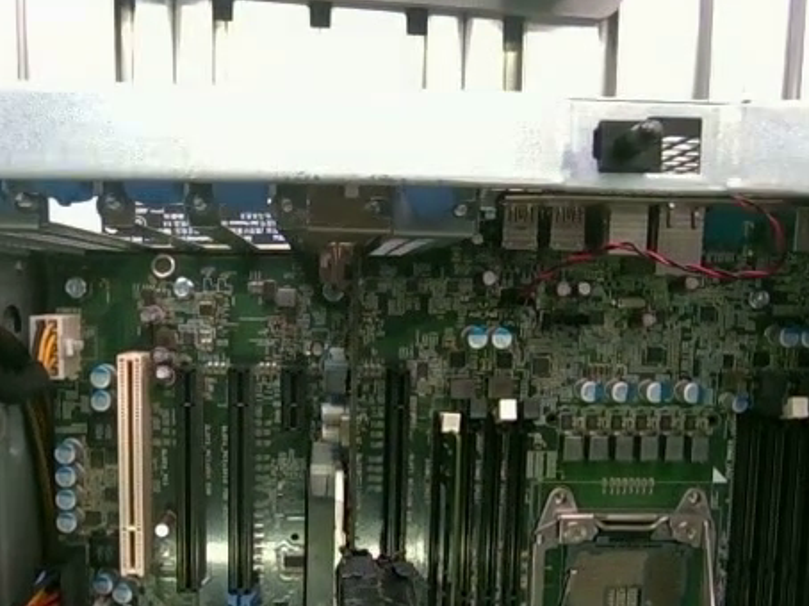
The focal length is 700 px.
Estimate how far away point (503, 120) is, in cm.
12.4
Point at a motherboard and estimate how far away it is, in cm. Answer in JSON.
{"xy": [503, 412], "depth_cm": 26.2}
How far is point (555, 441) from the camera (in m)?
0.28
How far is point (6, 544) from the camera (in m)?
0.25
